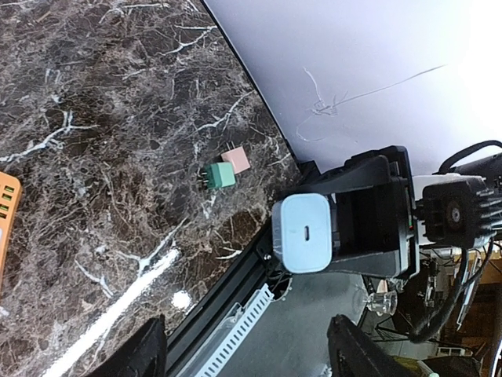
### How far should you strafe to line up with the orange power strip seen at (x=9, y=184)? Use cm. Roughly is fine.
I'd say 27 cm to the left.

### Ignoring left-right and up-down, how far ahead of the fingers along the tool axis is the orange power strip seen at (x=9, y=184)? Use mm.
Around 144 mm forward.

